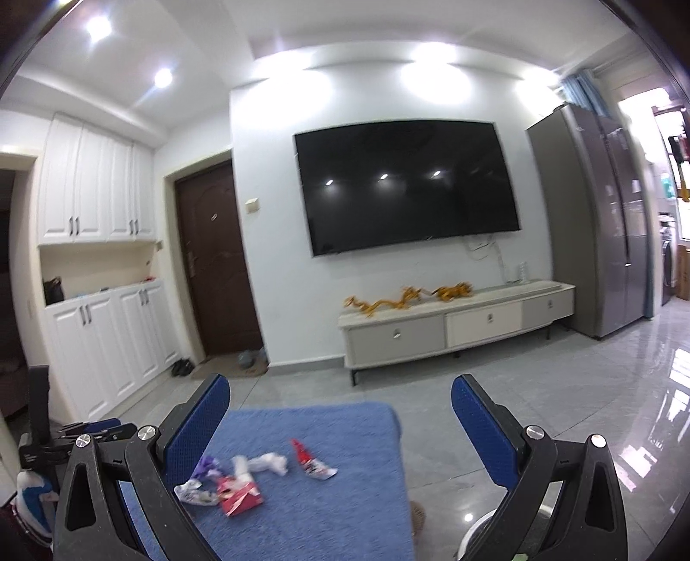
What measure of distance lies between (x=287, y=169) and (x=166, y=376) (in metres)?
2.104

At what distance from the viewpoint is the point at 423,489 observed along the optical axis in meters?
0.724

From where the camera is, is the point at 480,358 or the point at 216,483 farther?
the point at 480,358

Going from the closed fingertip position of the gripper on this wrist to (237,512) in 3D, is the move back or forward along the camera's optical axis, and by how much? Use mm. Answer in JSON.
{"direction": "forward", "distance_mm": 163}

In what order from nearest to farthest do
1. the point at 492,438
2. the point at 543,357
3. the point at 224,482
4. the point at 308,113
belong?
the point at 492,438 < the point at 224,482 < the point at 543,357 < the point at 308,113

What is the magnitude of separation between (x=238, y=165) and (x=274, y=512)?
6.575ft

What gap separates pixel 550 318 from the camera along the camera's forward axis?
150.0 cm

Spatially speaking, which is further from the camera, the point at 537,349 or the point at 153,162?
the point at 153,162

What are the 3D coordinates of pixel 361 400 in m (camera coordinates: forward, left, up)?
(1.423, -0.115, -0.560)

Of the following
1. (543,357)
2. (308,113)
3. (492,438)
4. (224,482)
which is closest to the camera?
(492,438)

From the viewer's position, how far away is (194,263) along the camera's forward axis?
2429 mm

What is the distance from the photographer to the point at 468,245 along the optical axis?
1.716 m

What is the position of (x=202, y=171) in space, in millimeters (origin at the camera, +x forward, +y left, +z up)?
(2239, 1436, 1342)

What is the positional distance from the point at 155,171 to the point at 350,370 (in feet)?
8.894

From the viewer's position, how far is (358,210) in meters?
1.626

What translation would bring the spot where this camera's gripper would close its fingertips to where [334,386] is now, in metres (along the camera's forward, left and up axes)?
(1.509, 0.038, -0.510)

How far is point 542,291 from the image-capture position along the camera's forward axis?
58.43 inches

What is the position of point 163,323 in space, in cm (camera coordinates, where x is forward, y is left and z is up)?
(214.4, 171.3, -21.4)

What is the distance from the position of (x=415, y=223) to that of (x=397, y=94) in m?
1.049

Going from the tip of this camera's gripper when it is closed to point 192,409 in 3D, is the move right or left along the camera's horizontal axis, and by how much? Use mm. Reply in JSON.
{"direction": "left", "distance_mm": 57}

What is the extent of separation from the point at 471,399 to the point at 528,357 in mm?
1797

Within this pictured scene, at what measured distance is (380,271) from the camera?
1.758m

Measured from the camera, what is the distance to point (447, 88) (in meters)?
1.480

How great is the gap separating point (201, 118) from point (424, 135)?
2116 millimetres

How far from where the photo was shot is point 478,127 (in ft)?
4.839

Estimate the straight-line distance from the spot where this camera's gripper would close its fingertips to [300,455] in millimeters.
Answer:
374

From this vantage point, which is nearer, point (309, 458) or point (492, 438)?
point (492, 438)
